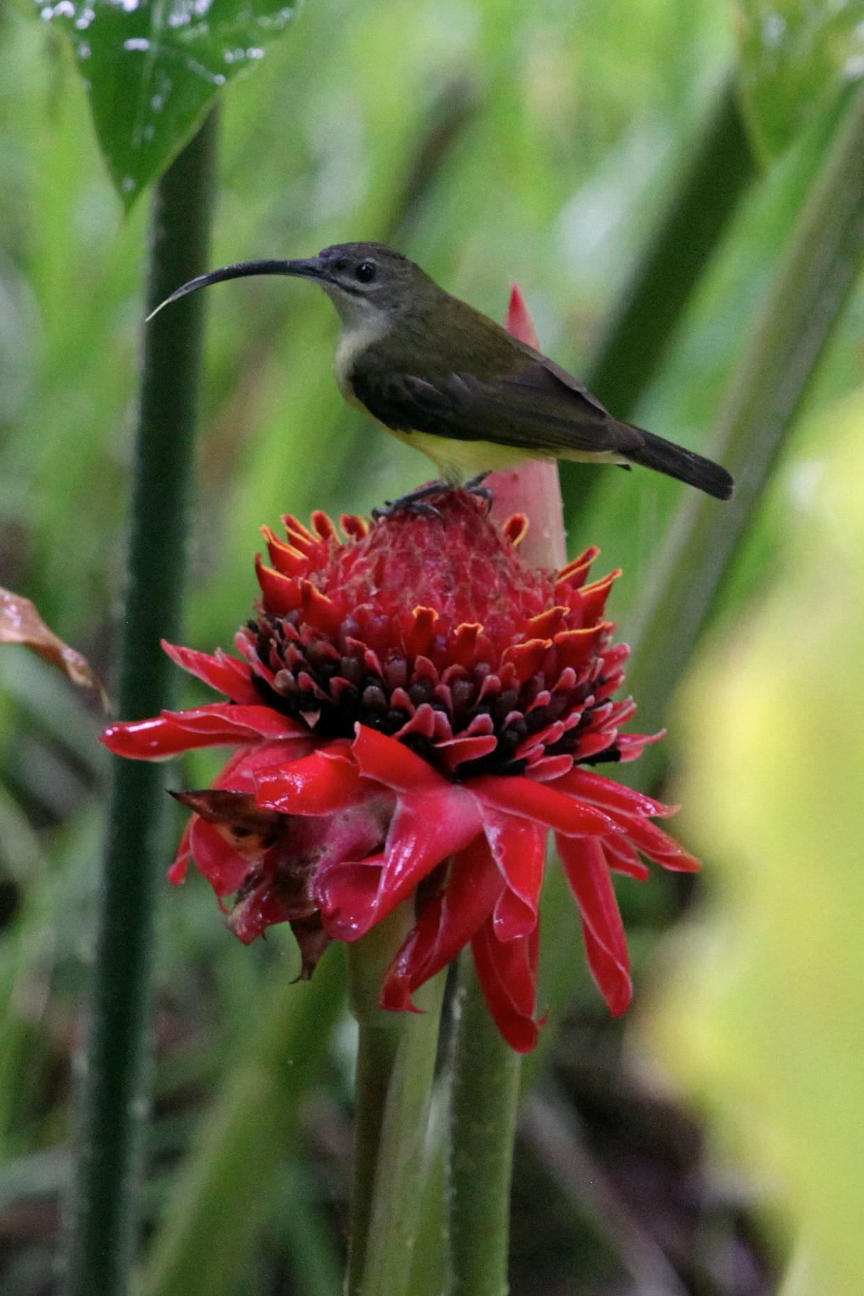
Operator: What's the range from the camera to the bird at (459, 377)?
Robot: 47.2cm
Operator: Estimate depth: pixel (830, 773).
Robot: 22.9cm
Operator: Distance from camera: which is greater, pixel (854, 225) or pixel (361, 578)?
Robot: pixel (854, 225)
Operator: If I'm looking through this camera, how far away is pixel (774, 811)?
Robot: 22.9cm
